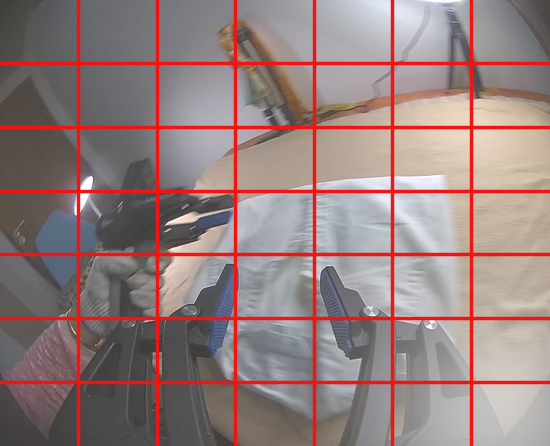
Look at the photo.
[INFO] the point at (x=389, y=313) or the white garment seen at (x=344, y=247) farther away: the white garment seen at (x=344, y=247)
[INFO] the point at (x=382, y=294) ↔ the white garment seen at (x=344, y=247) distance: 2.5 inches
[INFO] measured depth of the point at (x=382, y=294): 6.0 inches
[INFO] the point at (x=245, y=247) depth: 10.8 inches
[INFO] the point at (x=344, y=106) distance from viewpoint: 18.3 inches
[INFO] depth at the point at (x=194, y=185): 39.5 inches
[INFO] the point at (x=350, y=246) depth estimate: 7.9 inches
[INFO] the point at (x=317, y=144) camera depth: 15.4 inches
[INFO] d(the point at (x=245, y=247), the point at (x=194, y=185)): 33.1 inches
